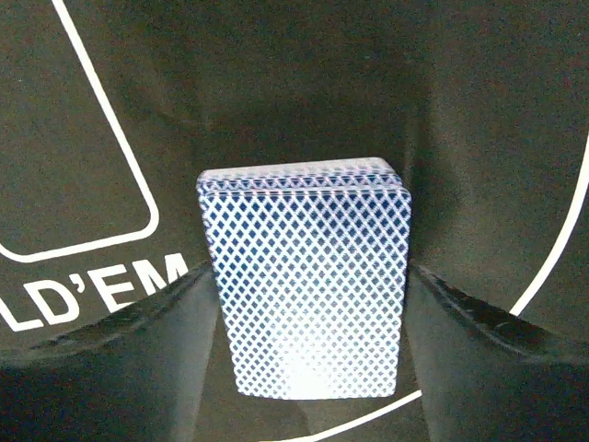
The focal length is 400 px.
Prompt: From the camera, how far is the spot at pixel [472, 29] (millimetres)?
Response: 112

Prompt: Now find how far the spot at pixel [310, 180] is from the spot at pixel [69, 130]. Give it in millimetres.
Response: 84

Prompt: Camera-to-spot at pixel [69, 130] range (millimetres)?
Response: 135

